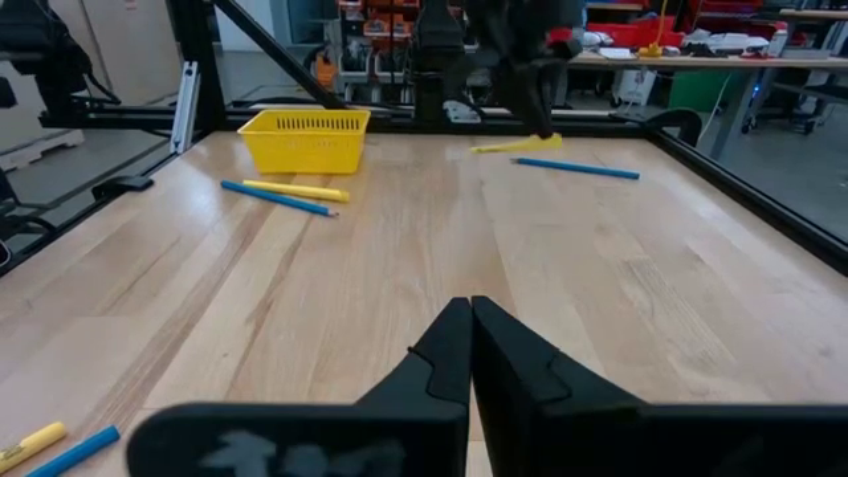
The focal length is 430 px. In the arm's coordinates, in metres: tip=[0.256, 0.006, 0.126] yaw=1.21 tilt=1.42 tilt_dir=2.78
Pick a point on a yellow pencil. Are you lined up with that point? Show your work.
Yellow pencil: pixel (33, 444)
Spot straight below the gripper: below the picture
Gap right in the picture ~ -0.212 m
Gap up in the picture ~ 0.052 m
Picture right, in the arm's axes = (cos(yaw), sin(yaw)) = (cos(1.21), sin(1.21)) = (0.353, 0.936)
Picture up, in the arm's axes = (-sin(yaw), cos(yaw)) = (-0.936, 0.353)
Move = gap right * picture right + gap up * picture up = -0.212 * (0.353, 0.936) + 0.052 * (-0.936, 0.353) = (-0.124, -0.180) m
New position = tip + move = (0.256, 0.006) + (-0.124, -0.180) = (0.132, -0.174) m
Distance to move = sqrt((-0.124)**2 + (-0.180)**2) = 0.219 m
Lined up (within 0.02 m)? 0.219 >= 0.02, so no
